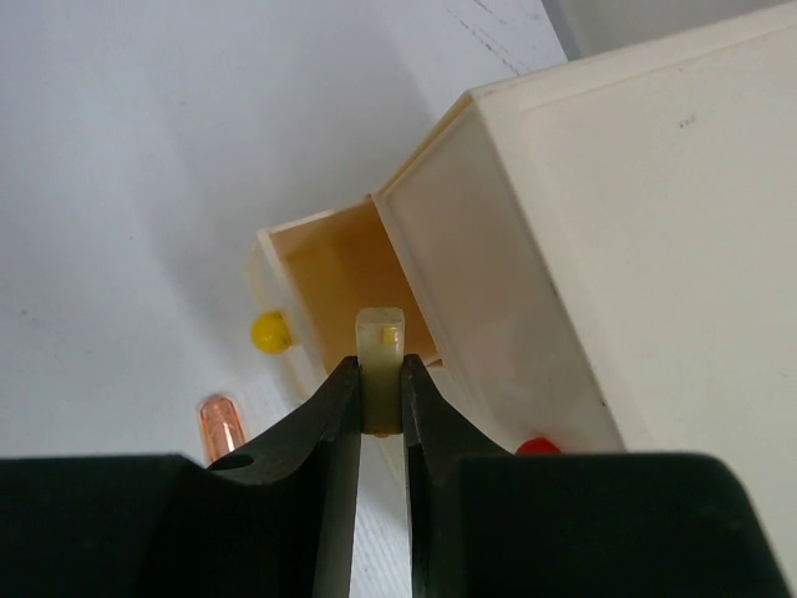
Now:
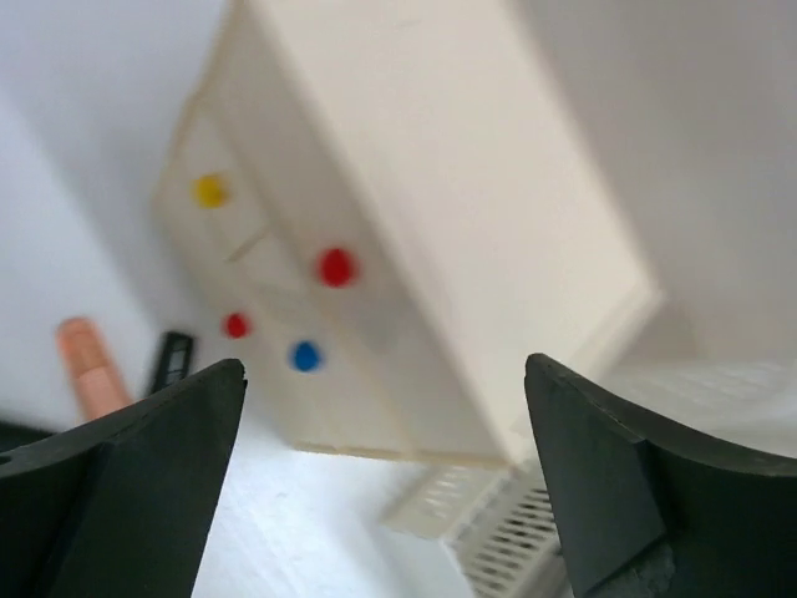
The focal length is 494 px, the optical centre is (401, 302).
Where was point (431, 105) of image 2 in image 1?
[712, 261]
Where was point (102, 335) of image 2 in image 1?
[241, 415]
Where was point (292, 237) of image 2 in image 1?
[475, 393]
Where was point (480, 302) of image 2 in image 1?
hidden
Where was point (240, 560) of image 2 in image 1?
out of view
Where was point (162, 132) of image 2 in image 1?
[322, 188]
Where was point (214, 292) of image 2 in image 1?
hidden
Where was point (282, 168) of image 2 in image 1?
[481, 325]
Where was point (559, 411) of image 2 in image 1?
on the gripper
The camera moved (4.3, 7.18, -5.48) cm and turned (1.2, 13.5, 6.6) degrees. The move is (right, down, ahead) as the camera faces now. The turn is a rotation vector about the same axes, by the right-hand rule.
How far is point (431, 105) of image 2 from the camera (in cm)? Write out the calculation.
Same point in image 1: (712, 261)
Lens distortion: small
With the camera's turn undone = (712, 261) rotated by (-1.2, -13.5, -6.6) degrees = (563, 250)
Parallax in y = 250 - 105 = 145 px
Pixels from centre = 250 - 302 = -52 px
Depth = (focal length * move down - pixels from centre * move ahead) / parallax = (494 * 7.18 - (-52) * (-5.48)) / 145 = (3546.92 - 284.96) / 145 = 3261.96 / 145 = 22.5 cm
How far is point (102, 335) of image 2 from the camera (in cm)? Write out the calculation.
Same point in image 1: (241, 415)
Lens distortion: small
With the camera's turn undone = (241, 415) rotated by (-1.2, -13.5, -6.6) degrees = (115, 466)
Parallax in y = 466 - 335 = 131 px
Pixels from centre = 466 - 302 = 164 px
Depth = (focal length * move down - pixels from centre * move ahead) / parallax = (494 * 7.18 - 164 * (-5.48)) / 131 = (3546.92 - (-898.72)) / 131 = 4445.64 / 131 = 33.9 cm
